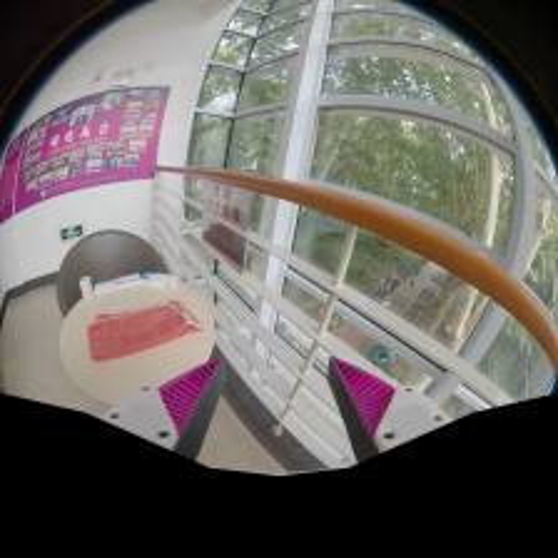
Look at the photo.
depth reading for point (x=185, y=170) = 106.1 cm.
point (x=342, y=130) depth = 134.6 cm.
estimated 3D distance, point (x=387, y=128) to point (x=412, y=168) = 34.3 cm.
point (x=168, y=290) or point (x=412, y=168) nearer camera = Point (x=168, y=290).
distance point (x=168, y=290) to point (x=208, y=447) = 89.7 cm.
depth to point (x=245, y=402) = 112.2 cm.
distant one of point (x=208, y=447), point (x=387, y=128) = Point (x=387, y=128).
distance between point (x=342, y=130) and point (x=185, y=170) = 118.4 cm.
